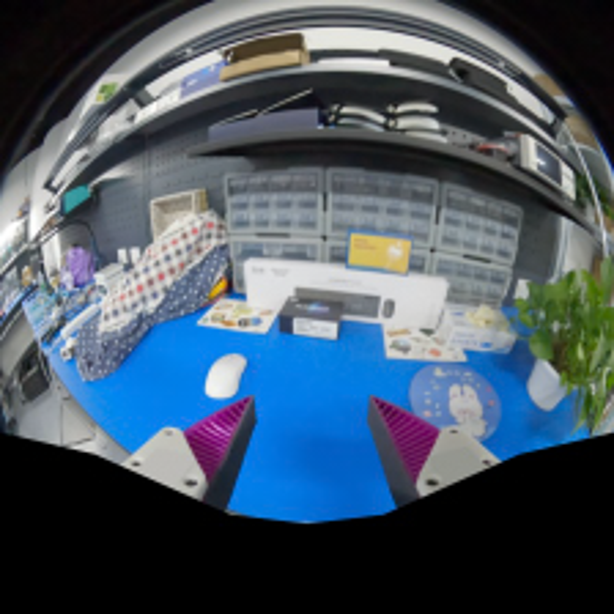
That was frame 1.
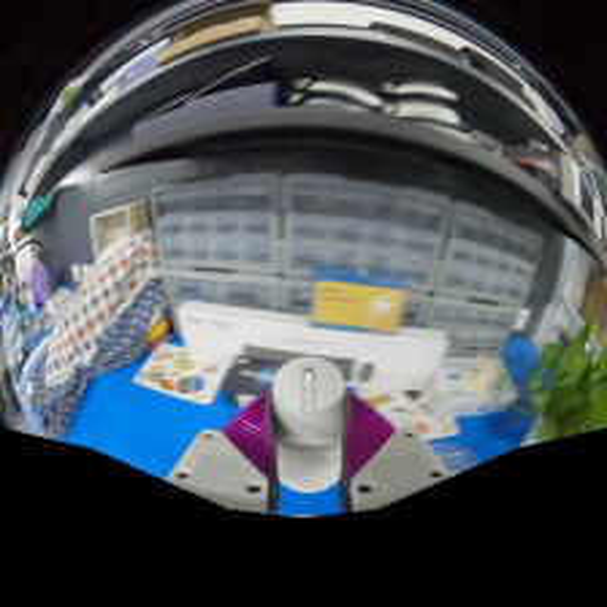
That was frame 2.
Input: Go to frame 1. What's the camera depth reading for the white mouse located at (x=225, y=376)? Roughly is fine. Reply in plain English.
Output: The z-distance from the camera to the white mouse located at (x=225, y=376) is 16 inches.
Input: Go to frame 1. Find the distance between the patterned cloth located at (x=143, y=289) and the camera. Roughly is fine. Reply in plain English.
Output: The camera depth at the patterned cloth located at (x=143, y=289) is 21 inches.
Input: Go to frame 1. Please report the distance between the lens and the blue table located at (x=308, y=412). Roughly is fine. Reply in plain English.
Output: The photo places the blue table located at (x=308, y=412) at a depth of 15 inches.
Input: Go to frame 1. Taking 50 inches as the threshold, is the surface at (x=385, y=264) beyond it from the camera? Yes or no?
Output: No.
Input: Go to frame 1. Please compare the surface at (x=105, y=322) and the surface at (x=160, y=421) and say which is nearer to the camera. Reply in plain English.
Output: Of the surface at (x=105, y=322) and the surface at (x=160, y=421), the camera is closer to the surface at (x=160, y=421).
